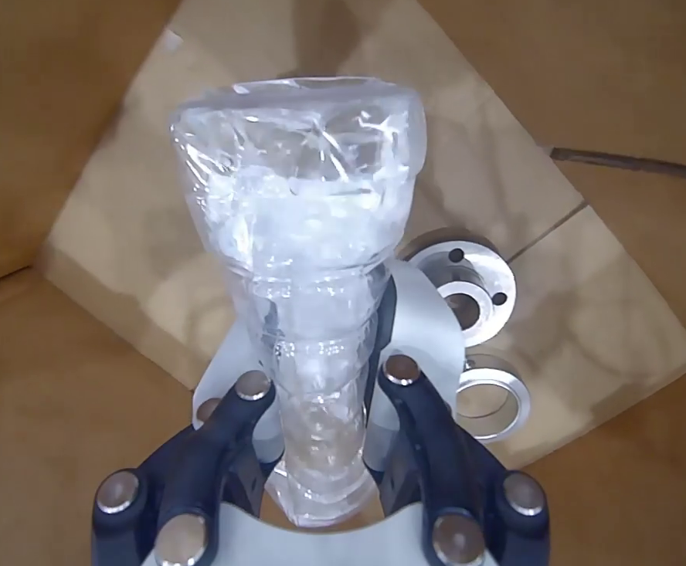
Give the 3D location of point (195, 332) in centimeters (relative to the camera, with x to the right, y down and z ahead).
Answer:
(-8.3, 2.9, 21.0)

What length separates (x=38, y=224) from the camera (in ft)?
0.580

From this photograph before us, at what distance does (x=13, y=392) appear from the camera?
0.507ft

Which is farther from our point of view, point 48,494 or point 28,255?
point 28,255

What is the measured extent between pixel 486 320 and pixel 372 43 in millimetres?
130

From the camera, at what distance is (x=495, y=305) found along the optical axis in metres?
0.176

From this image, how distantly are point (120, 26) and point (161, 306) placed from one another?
0.135m

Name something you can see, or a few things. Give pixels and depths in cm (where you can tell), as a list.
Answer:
- metal ring [490,397]
- box floor [625,294]: 17.5 cm
- metal flange [473,285]: 16.7 cm

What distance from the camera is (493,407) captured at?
210 millimetres

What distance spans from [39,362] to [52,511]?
0.217 ft

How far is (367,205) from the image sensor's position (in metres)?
0.076

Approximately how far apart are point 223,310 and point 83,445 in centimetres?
8.4

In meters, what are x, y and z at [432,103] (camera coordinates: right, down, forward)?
(0.036, -0.072, 0.150)

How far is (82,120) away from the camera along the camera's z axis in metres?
0.147

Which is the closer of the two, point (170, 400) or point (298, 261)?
point (298, 261)

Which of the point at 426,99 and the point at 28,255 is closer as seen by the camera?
the point at 426,99

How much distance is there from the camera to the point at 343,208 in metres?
0.074

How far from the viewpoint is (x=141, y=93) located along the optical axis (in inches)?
6.26
